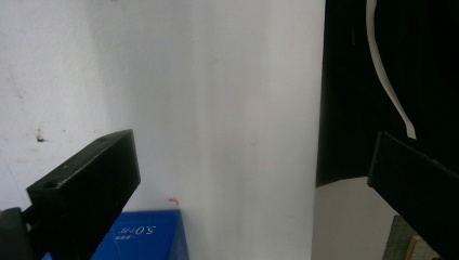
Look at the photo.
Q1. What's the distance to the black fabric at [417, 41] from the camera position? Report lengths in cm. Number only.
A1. 25.4

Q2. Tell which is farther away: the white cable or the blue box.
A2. white cable

